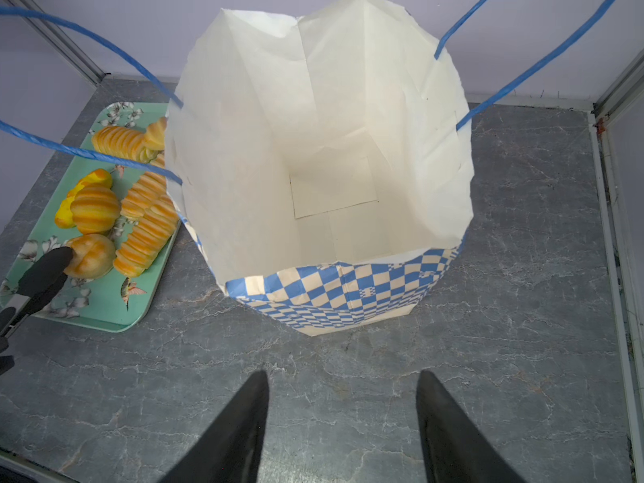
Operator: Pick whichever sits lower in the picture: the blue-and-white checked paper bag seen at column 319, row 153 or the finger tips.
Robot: The finger tips.
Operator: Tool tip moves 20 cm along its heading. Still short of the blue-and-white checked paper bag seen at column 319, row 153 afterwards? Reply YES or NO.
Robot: YES.
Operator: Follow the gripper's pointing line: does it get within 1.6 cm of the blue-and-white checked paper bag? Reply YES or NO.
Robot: NO.
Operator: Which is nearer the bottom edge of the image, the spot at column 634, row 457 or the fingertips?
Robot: The spot at column 634, row 457.
